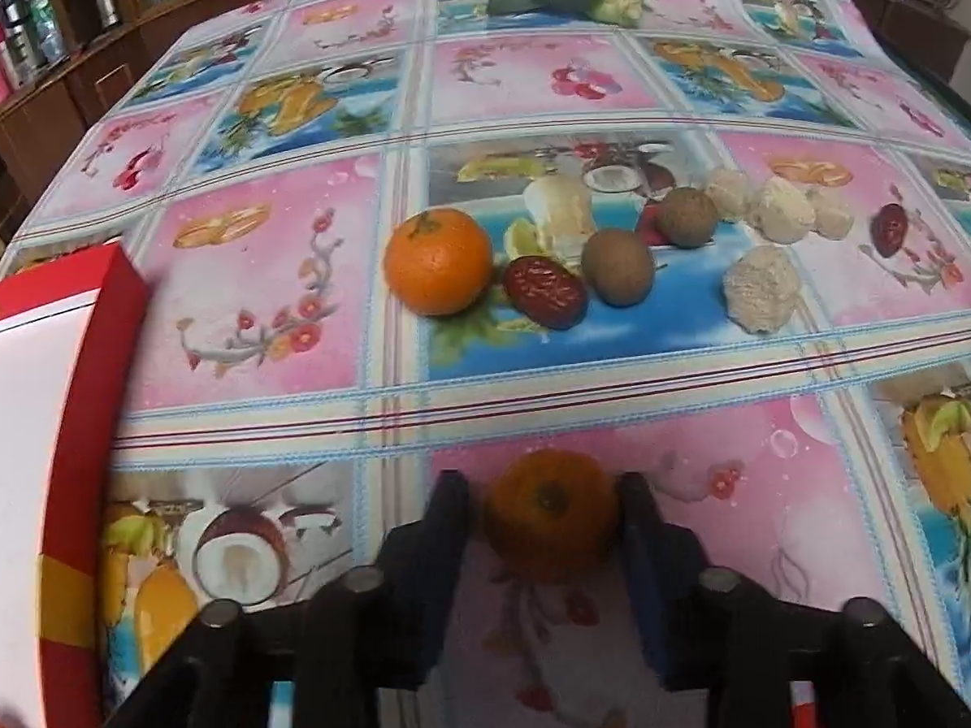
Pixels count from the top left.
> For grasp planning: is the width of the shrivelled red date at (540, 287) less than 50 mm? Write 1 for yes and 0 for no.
1
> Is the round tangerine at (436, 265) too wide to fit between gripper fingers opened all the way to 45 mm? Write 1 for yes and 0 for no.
0
